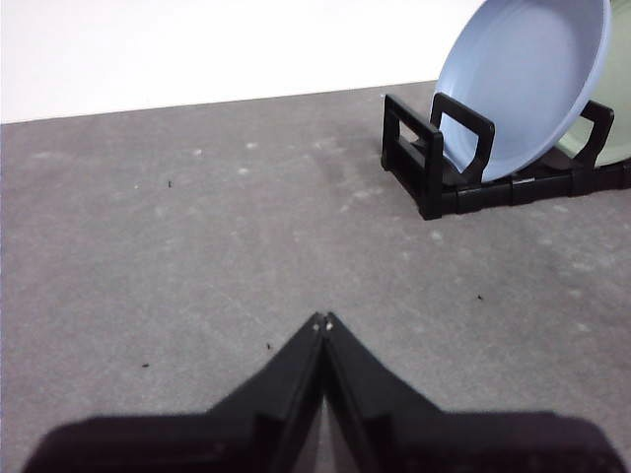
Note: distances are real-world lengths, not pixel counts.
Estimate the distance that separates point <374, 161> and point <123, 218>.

Straight line: 26cm.

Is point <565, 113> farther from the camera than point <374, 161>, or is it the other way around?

Point <374, 161>, it's more distant.

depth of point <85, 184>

46cm or so.

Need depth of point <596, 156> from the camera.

Its depth is about 41cm.

